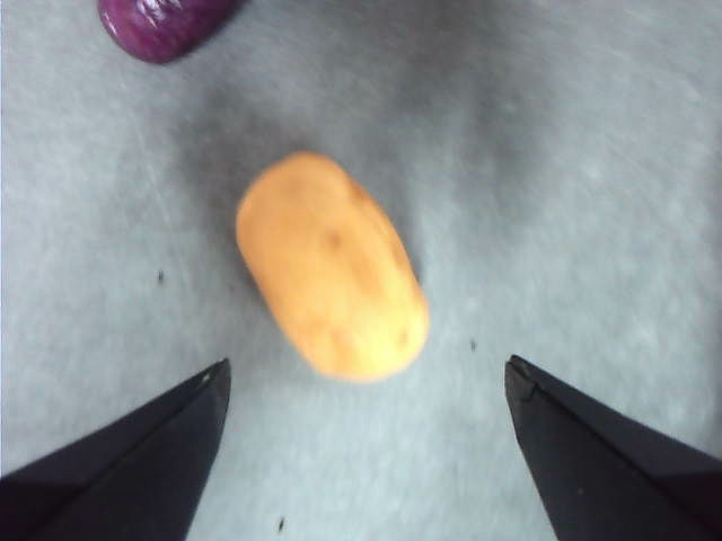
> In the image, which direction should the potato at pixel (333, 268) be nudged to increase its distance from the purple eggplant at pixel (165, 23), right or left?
right
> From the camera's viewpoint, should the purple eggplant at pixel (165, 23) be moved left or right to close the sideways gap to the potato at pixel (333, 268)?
right
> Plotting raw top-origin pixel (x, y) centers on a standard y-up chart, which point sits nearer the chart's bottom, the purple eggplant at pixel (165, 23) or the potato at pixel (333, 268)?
the purple eggplant
